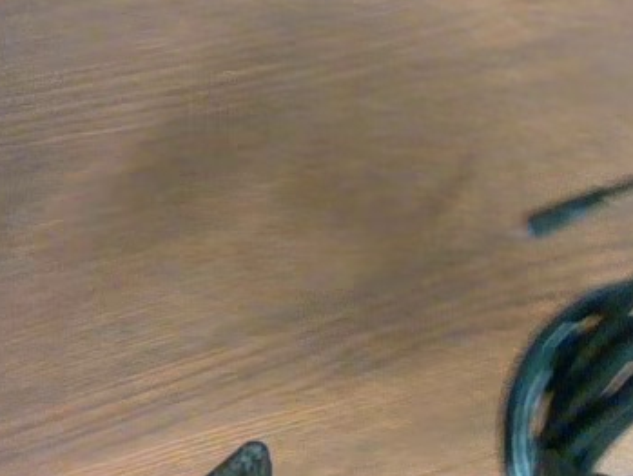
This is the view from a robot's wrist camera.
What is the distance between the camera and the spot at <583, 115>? Roughly 34.3 cm.
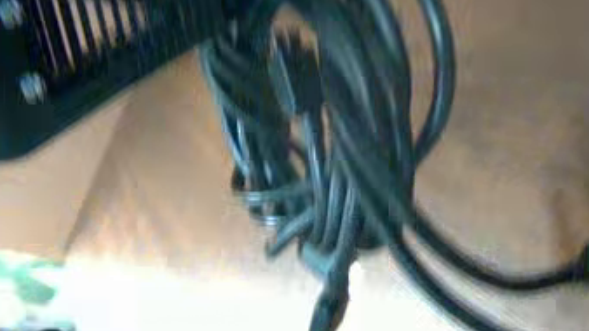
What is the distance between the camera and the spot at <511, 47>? Roughly 26.5 cm.
